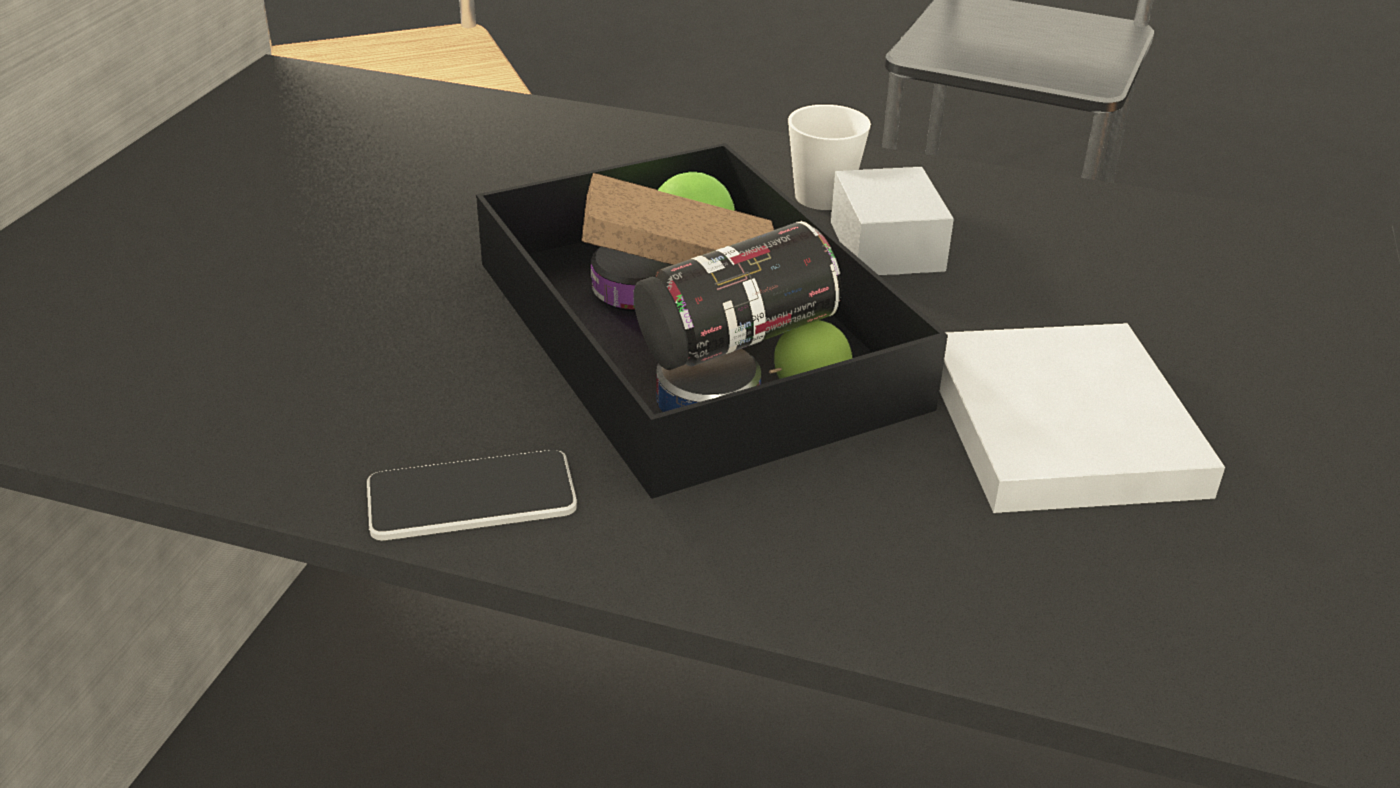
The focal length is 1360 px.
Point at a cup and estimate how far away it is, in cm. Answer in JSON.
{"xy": [824, 153], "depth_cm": 134.8}
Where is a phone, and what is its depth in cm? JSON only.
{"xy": [469, 494], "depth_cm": 101.0}
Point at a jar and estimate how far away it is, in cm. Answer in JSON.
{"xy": [737, 296], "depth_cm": 103.3}
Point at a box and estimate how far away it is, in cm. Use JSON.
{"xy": [661, 222], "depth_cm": 114.8}
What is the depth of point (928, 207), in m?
1.282
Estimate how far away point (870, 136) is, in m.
3.295
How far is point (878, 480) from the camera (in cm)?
104.5
